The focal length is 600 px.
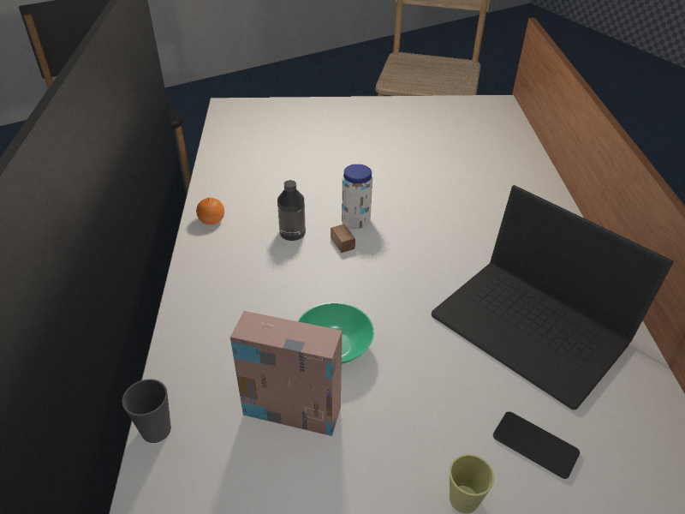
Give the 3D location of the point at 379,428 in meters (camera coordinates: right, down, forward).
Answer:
(0.068, 0.313, 1.091)

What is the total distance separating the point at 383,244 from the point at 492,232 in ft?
0.938

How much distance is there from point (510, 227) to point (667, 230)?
308mm

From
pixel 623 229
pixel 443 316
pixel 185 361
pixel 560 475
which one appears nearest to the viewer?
pixel 560 475

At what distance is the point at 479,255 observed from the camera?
1454 millimetres

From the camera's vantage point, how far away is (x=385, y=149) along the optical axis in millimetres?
1813

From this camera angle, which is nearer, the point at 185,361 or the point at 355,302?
the point at 185,361

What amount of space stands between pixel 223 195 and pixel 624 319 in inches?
40.42

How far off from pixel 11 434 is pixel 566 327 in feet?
3.471

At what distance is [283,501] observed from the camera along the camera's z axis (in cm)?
98.6

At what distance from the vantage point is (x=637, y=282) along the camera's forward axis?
117.4 cm

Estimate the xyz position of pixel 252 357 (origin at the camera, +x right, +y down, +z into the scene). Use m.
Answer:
(-0.148, 0.165, 0.984)

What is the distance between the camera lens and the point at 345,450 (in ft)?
3.471

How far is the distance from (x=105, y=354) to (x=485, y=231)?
0.971 meters

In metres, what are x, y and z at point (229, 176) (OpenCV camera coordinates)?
(-0.319, -0.229, 1.695)

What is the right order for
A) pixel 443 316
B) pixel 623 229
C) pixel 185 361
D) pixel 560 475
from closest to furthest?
pixel 560 475, pixel 185 361, pixel 443 316, pixel 623 229

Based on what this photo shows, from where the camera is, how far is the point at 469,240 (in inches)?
58.93

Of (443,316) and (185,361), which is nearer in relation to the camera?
(185,361)

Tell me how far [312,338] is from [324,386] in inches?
3.44

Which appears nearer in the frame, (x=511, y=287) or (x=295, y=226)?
(x=511, y=287)

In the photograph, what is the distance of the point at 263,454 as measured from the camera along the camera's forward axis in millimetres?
1050

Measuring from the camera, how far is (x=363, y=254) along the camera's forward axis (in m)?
1.450

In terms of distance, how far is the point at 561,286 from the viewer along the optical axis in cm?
130.3
